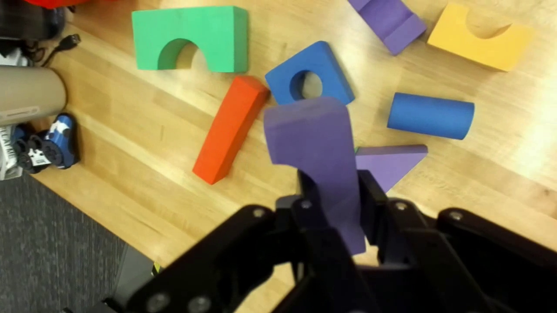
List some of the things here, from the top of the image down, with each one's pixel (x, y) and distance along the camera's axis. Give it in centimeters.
1. green arch block: [220, 33]; 37.9 cm
2. black cable: [69, 42]; 51.6 cm
3. yellow arch block: [502, 51]; 28.5 cm
4. blue block with hole: [285, 81]; 36.3 cm
5. beige cylindrical container: [27, 94]; 49.1 cm
6. red rectangular block: [243, 101]; 38.9 cm
7. blue toy car: [56, 146]; 53.3 cm
8. purple triangle block: [388, 165]; 34.0 cm

